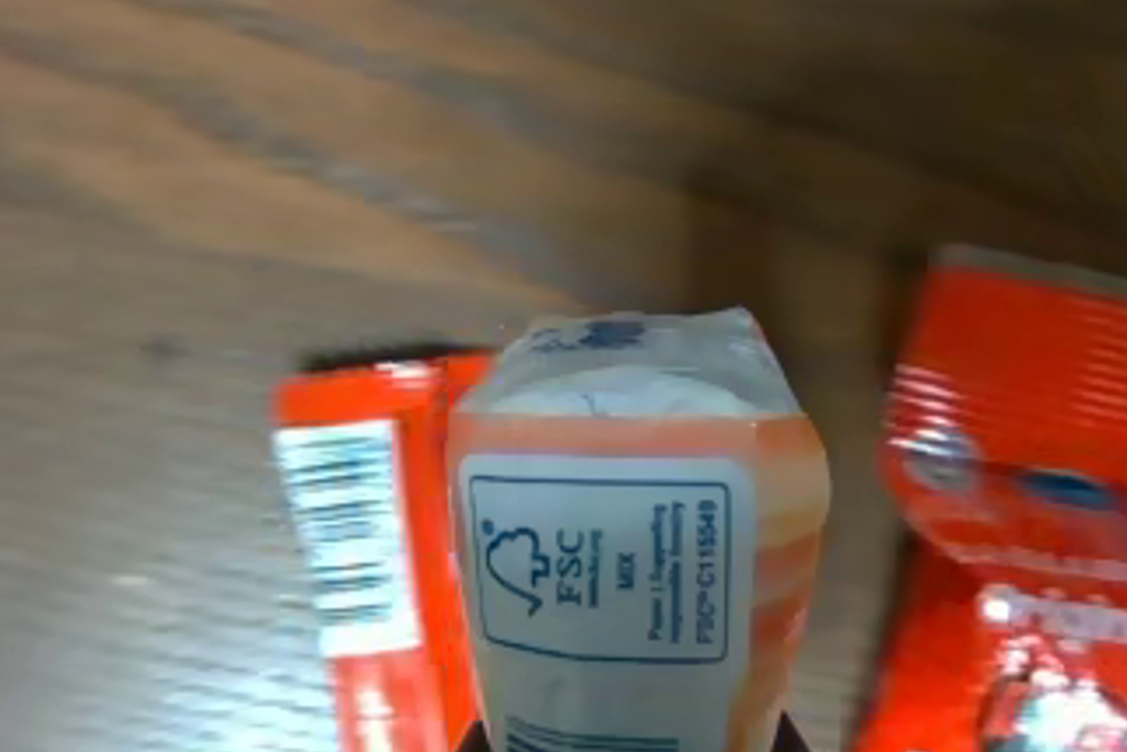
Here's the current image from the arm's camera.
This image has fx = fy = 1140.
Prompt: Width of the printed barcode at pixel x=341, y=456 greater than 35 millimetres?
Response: no

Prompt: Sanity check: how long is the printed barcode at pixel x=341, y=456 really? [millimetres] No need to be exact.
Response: 32 millimetres

